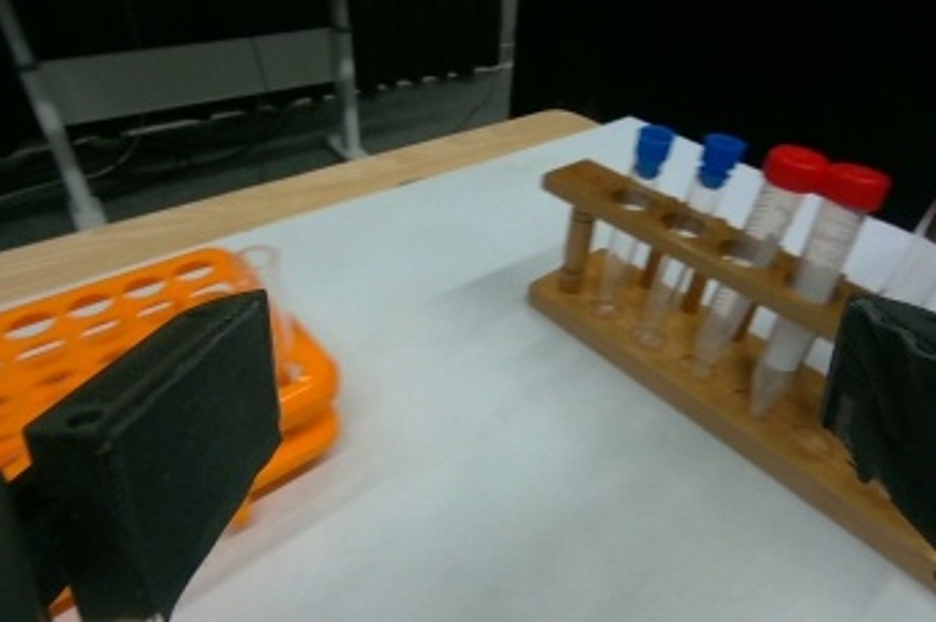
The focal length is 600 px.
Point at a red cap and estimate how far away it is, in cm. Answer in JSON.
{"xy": [798, 165], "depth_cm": 21.9}
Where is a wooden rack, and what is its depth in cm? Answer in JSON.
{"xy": [781, 440], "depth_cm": 26.4}
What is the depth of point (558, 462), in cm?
26.6
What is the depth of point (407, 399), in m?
0.291
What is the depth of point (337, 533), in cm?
23.3
